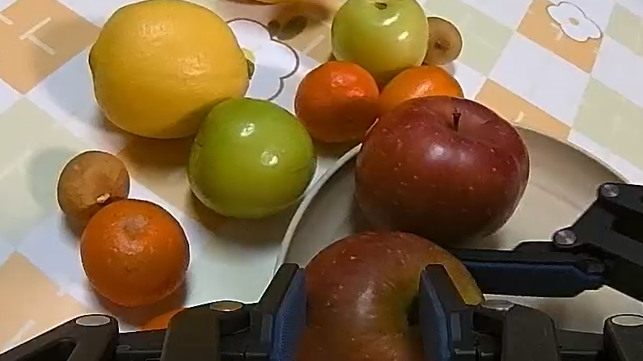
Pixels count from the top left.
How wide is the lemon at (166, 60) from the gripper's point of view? 6.1 cm
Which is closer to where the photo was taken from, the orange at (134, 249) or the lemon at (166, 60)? The orange
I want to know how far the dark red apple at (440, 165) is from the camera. 20.7 cm
